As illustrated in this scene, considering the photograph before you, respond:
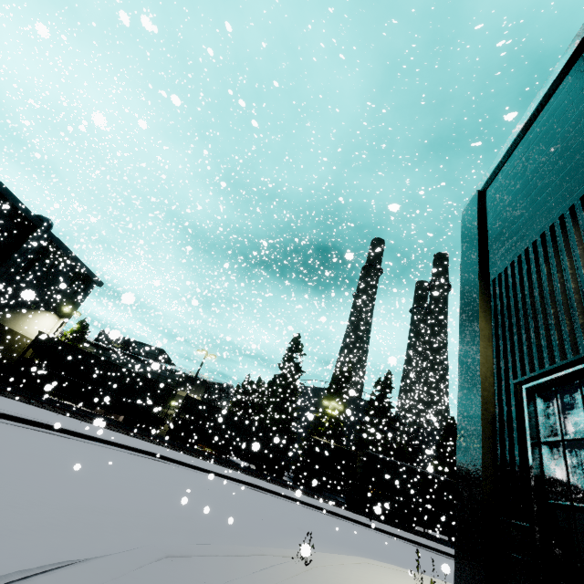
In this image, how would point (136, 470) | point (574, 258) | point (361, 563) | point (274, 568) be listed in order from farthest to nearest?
point (136, 470) → point (361, 563) → point (274, 568) → point (574, 258)

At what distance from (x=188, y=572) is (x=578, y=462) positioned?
448 centimetres

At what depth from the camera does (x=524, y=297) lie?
13.6 ft

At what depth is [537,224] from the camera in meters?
4.29

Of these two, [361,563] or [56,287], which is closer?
[361,563]

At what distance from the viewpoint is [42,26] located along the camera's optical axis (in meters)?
3.89

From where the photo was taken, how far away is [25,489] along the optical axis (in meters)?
5.10

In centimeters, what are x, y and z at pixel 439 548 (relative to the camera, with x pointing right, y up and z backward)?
(949, -1655, -1881)

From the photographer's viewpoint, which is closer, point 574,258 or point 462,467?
point 574,258

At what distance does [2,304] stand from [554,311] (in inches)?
1773

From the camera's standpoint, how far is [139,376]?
1046 inches

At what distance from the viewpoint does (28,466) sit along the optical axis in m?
6.39

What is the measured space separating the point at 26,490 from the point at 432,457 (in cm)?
5223

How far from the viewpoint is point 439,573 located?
12.1m

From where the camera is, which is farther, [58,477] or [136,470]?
[136,470]

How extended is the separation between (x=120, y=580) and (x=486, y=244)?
7.21 metres

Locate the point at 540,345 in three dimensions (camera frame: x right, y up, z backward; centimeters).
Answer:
(304, -65, -357)

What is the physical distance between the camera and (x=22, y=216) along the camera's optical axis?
3145 centimetres

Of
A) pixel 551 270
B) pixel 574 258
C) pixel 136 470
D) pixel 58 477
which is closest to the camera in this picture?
pixel 574 258

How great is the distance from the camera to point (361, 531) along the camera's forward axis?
54.6 feet

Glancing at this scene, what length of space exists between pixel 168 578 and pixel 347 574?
14.9 ft

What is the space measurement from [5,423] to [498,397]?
570 inches

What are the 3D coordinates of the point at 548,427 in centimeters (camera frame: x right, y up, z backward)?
(292, -154, -332)
